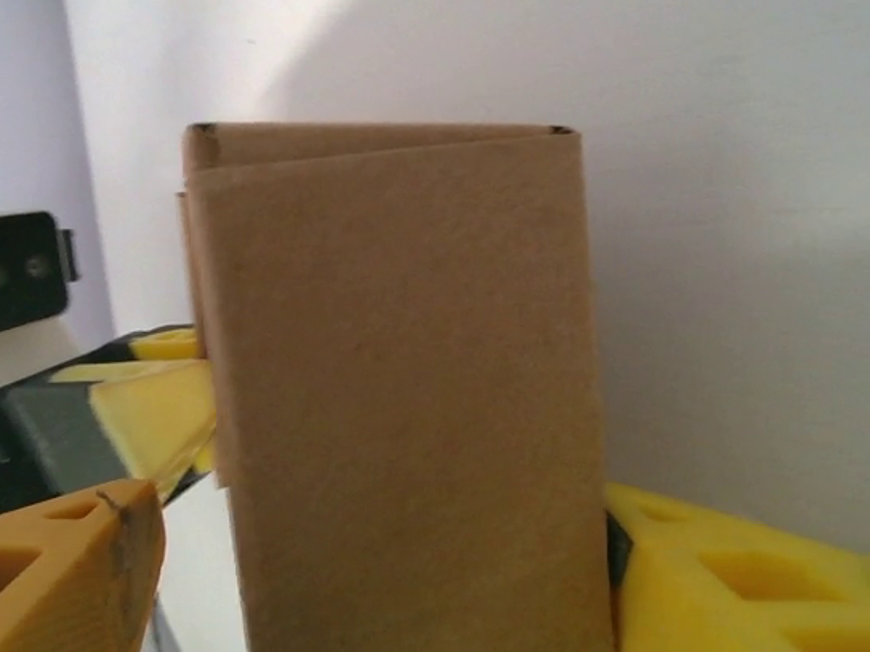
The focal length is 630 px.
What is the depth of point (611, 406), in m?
0.12
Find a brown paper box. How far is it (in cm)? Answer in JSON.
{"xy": [394, 271], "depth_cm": 6.7}
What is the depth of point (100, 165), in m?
0.58
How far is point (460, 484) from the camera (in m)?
0.07
